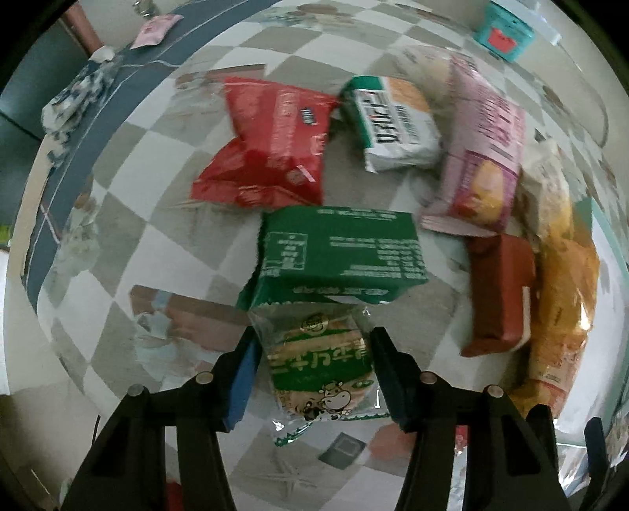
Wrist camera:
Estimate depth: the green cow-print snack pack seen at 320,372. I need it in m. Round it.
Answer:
0.10 m
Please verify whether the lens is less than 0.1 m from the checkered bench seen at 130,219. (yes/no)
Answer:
no
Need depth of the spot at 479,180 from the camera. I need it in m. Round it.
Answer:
0.10 m
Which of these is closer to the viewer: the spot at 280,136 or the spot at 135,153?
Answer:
the spot at 280,136
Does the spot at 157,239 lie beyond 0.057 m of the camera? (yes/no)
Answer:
yes
